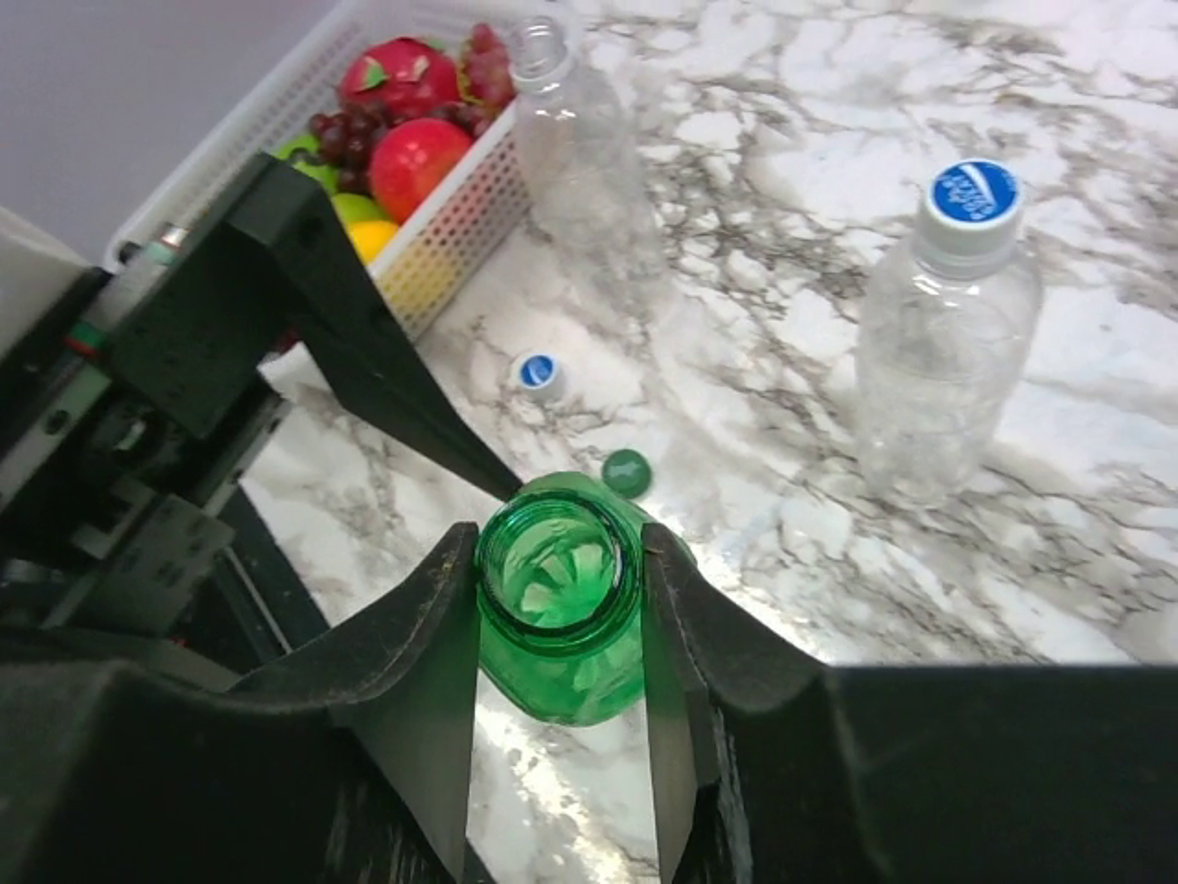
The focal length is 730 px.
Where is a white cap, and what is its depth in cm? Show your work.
Position in the image: (970, 207)
Edge pixels: (957, 277), (979, 159)
Span in the image = √((979 - 957)² + (277 - 159)²) = 120 px
True span ≈ 3.7 cm
Distance = focal length · true span / span in the image = 730 · 3.7 / 120 = 22.5 cm
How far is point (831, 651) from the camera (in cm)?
37.5
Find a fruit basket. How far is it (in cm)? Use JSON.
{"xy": [472, 210], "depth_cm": 51.6}
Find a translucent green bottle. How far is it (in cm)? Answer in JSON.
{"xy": [558, 557], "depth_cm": 13.1}
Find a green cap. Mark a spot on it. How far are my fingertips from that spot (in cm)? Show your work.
Where the fingertips would meet: pixel (564, 541), depth ≈ 14.9 cm
Green cap: pixel (628, 474), depth ≈ 44.0 cm
Ahead = object depth - fingertip depth = 44.0 - 14.9 = 29.1 cm
Right of the fingertips ≈ 2.7 cm
Down from the fingertips ≈ -0.2 cm
Straight-line distance = √(ahead² + right² + down²) = √(29.1² + 2.7² + (-0.2)²) = 29.2 cm
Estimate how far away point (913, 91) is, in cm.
52.2
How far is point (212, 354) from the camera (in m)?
0.172
